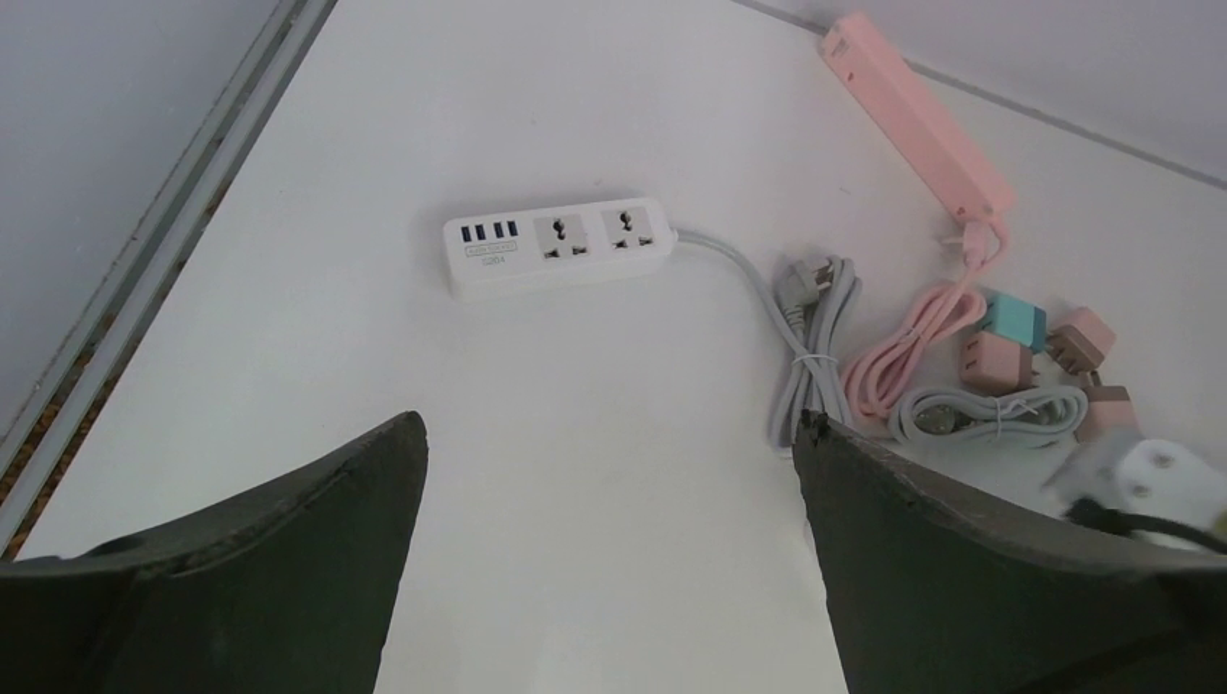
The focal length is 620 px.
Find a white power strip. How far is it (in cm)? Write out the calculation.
Position in the image: (598, 242)
Edge pixels: (448, 261), (672, 230)
Size in the image = sqrt((672 - 448)^2 + (261 - 230)^2) = 226 px
Real size ≈ 15.8 cm
Depth = focal length * real size / size in the image = 620 * 15.8 / 226 = 43.3 cm
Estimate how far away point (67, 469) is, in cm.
34.7
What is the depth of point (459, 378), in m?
0.41
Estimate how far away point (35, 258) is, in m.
0.36
